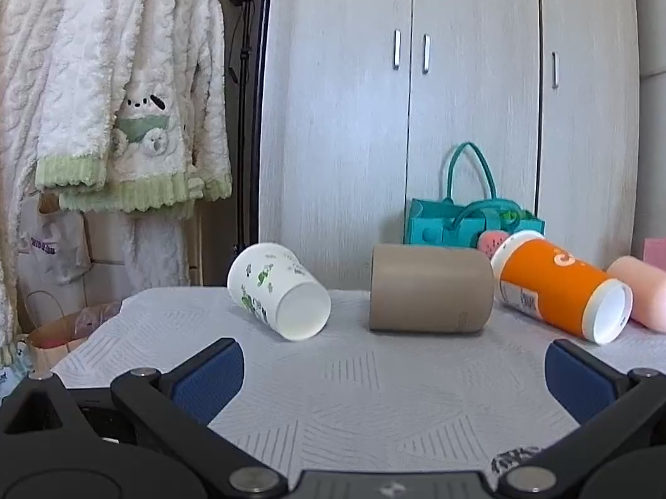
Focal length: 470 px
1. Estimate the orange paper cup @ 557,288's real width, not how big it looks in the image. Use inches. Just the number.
2.6
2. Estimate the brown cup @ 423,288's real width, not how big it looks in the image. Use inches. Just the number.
2.9
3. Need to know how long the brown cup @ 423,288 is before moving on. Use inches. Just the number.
4.1
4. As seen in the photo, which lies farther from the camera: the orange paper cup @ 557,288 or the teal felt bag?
teal felt bag
